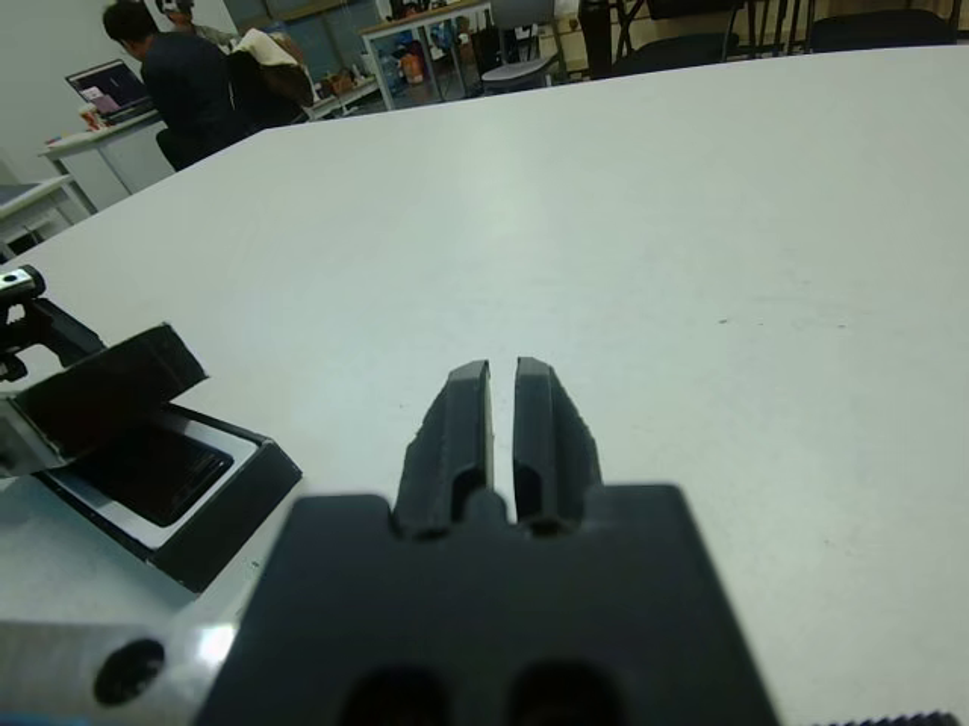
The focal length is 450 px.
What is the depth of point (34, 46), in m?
2.993
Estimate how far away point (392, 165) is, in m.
0.473
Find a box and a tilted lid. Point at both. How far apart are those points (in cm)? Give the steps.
Box: pixel (229, 522), depth ≈ 15.3 cm
Tilted lid: pixel (105, 387), depth ≈ 16.0 cm
Gap in the image plane ≈ 6.8 cm
Depth gap = 16.0 − 15.3 = 0.7 cm
Total distance = √(gap in the image plane² + depth gap²) = √(6.8² + 0.7²) = 6.8 cm
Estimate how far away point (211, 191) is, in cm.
58.7
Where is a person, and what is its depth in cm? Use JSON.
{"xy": [179, 79], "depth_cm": 193.3}
